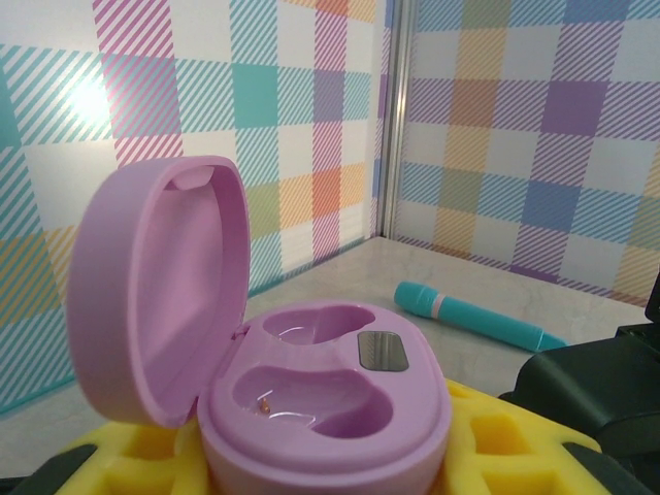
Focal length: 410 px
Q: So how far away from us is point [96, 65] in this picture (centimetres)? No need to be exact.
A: 42
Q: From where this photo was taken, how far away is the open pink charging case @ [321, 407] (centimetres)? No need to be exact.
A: 7
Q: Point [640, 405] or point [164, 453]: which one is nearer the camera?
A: point [164, 453]
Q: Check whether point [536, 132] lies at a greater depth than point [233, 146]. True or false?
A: true
